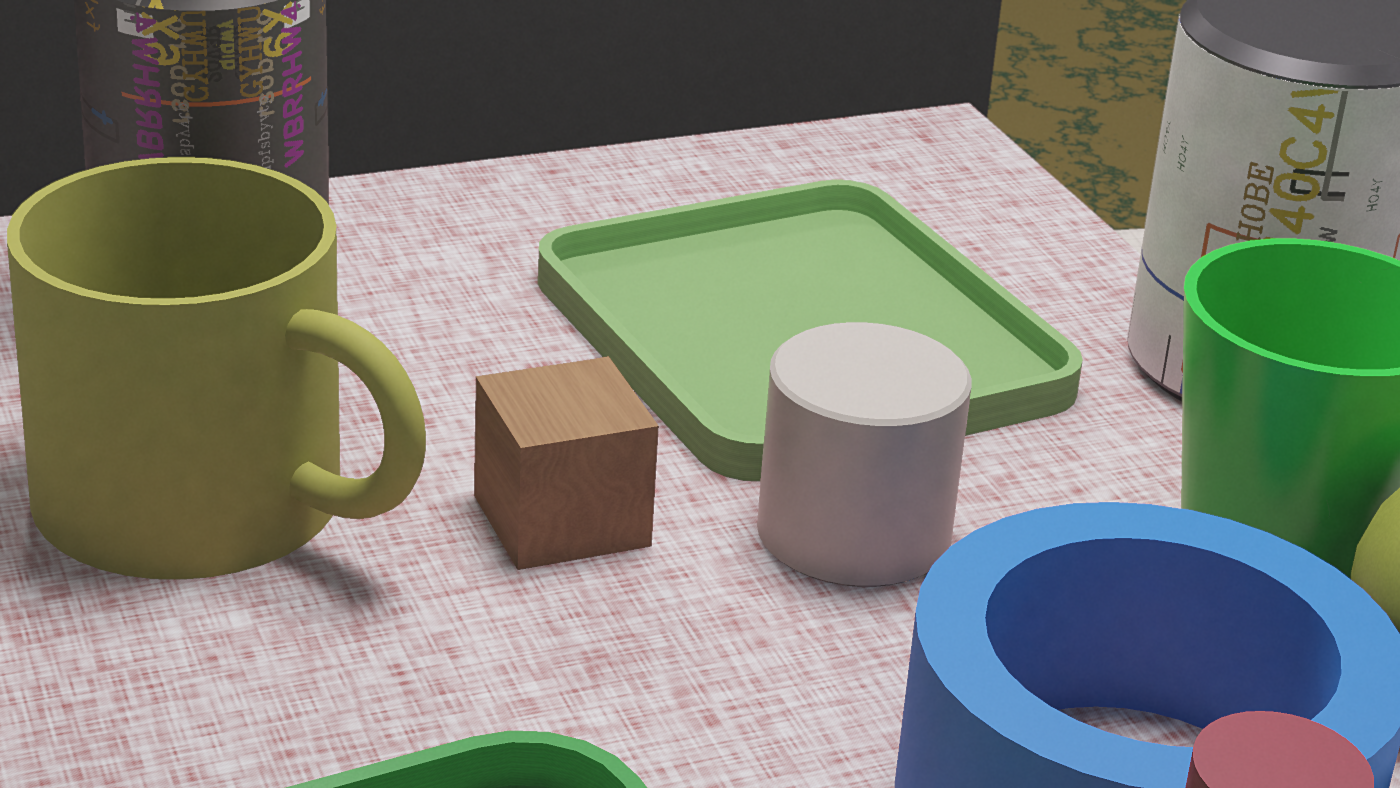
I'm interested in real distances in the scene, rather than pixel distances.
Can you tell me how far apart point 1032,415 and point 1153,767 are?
219 mm

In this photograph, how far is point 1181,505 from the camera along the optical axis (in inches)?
26.20

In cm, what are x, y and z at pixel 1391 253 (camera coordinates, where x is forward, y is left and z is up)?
(70.8, -18.9, 3.8)

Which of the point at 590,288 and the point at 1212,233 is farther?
the point at 590,288

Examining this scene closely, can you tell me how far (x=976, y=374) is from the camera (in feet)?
2.42

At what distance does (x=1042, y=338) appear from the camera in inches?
29.37

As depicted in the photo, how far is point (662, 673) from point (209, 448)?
12.1 centimetres

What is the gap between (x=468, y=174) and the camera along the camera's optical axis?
83.8cm

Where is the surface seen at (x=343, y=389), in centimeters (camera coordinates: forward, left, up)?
(71.7, 9.9, 0.1)

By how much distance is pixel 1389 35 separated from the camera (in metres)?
0.69

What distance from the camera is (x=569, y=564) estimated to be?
25.57 inches

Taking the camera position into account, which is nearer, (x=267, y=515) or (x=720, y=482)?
(x=267, y=515)

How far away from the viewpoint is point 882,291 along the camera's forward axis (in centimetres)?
77.9

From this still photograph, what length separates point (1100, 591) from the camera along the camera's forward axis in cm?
59.4

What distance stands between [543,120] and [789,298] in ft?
1.06

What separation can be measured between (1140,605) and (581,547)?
0.467 feet

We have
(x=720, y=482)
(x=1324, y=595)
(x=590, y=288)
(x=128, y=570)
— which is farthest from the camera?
(x=590, y=288)
